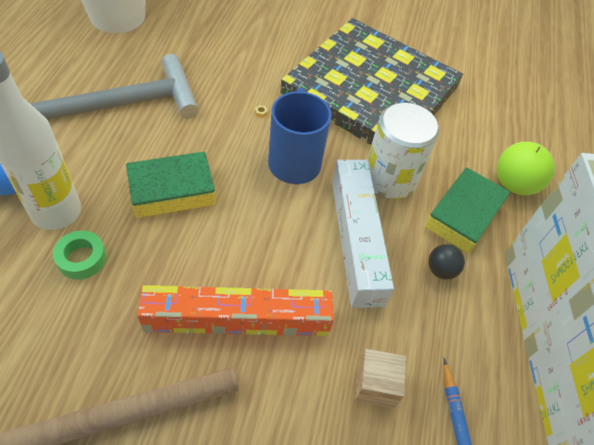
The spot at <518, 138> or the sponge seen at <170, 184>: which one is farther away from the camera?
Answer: That's the spot at <518, 138>.
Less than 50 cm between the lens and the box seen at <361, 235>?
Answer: No.
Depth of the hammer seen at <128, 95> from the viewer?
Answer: 77.3 cm.
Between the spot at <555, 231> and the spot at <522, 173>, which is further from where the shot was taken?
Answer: The farther one is the spot at <522, 173>.
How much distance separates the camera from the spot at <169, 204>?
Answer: The spot at <169, 204> sits about 67.8 cm away.
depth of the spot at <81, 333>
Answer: 59.6 cm, roughly.
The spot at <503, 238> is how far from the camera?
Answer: 71.7 cm from the camera.
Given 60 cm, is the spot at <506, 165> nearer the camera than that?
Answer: No.
